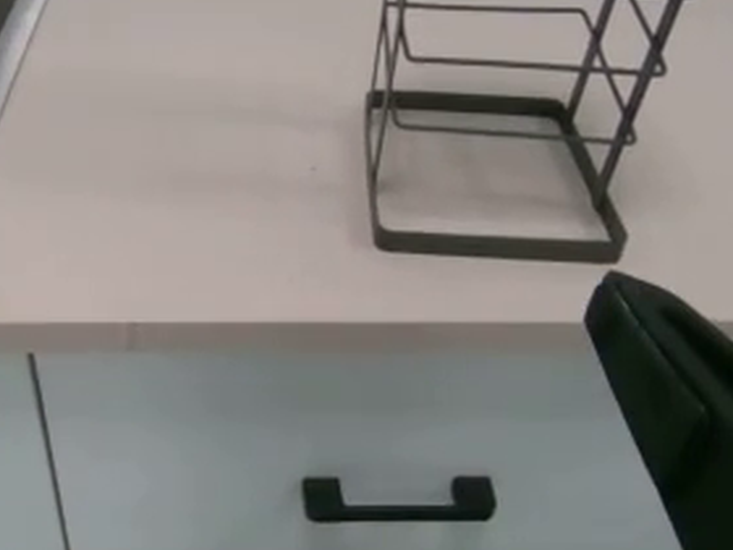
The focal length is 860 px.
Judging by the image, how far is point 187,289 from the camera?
380 millimetres

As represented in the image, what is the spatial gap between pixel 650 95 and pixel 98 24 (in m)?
0.383

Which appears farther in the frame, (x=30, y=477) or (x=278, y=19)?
(x=278, y=19)

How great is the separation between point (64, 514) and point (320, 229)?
0.695ft

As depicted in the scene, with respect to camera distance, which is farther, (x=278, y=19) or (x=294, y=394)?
(x=278, y=19)

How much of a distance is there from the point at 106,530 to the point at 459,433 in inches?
7.99

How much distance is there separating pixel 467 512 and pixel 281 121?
249 mm

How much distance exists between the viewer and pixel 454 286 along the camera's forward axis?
0.408 m

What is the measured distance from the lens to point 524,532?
511 millimetres

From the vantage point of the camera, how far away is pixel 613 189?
499 mm

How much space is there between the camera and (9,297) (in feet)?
1.188

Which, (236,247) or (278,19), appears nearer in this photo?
(236,247)

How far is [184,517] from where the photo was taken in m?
0.462

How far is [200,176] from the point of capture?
46.3 centimetres

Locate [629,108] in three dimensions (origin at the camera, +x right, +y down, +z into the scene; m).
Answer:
(0.123, -0.078, 0.448)

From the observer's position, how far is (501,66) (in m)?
0.630

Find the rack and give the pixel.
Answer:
(506,58)

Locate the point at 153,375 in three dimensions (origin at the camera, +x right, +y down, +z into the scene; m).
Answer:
(-0.101, 0.048, 0.395)
